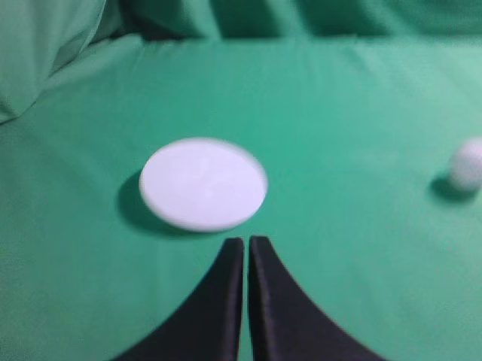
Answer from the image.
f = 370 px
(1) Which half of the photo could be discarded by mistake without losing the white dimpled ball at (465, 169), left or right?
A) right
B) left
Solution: B) left
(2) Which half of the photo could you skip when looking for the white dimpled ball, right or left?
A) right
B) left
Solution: B) left
